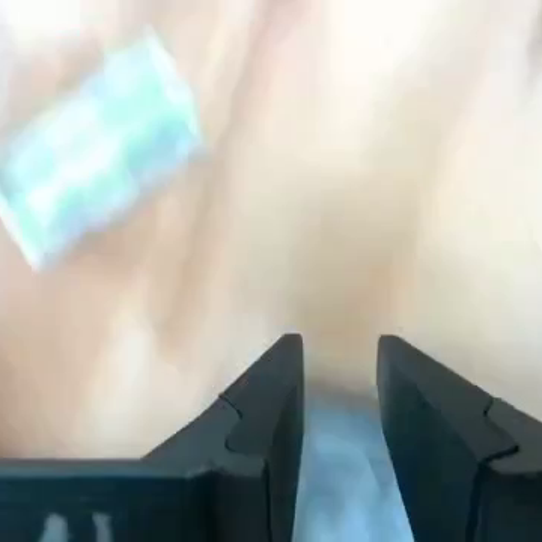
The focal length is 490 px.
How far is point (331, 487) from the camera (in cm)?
19.5
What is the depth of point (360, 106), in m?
0.187
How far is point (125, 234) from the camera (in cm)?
19.7
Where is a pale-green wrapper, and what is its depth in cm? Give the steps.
Position in the image: (86, 143)
Opposite edges: (1, 218), (183, 81)
Size in pixels = √((183 − 1)² + (218 − 81)²) = 228 px
True size ≈ 9.3 cm
Distance from the camera = focal length × true size / size in pixels = 490 × 9.3 / 228 = 20.0 cm
